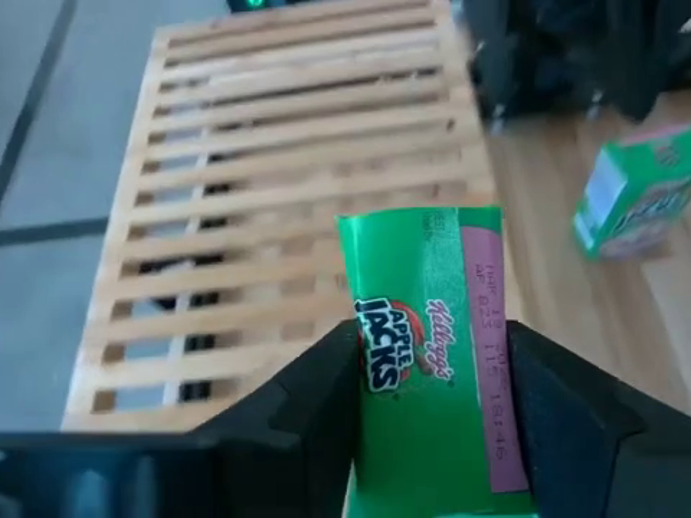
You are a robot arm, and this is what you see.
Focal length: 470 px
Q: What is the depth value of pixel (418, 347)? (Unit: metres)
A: Somewhere near 0.093 metres.
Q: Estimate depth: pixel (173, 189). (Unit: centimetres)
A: Maybe 32.7 centimetres.
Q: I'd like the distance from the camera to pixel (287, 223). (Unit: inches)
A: 11.7 inches, roughly.
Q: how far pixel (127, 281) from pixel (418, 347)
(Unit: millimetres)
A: Best guess: 253 millimetres.
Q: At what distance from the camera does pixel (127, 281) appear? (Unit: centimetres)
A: About 29.8 centimetres.
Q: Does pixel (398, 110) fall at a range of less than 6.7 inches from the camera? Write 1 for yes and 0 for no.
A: 0
